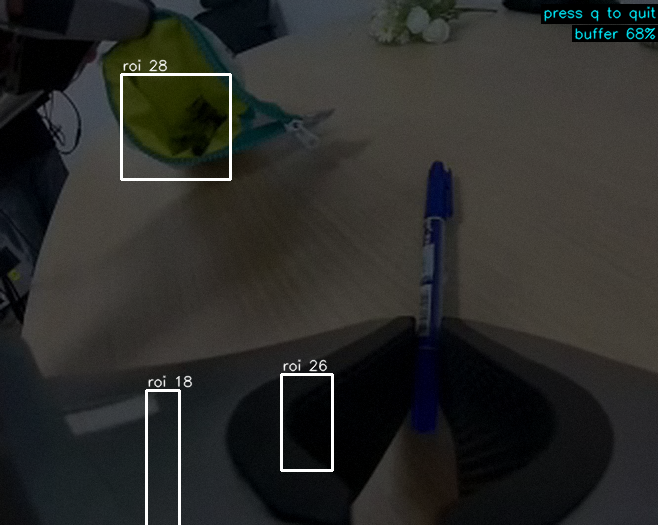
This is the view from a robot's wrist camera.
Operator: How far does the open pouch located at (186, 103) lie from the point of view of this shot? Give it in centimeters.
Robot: Somewhere near 19.4 cm.
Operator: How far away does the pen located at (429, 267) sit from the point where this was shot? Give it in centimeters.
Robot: Depth: 12.6 cm.
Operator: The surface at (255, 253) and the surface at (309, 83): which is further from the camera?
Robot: I'd go with the surface at (309, 83).
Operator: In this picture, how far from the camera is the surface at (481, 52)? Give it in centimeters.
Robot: It's 28.5 cm away.
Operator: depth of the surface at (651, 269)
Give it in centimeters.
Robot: Depth: 8.8 cm.
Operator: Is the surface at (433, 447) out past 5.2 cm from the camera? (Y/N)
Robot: Y
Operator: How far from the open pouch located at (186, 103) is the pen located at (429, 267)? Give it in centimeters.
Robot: 19.4 cm
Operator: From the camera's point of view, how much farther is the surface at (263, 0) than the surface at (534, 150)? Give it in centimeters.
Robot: By about 128.6 cm.
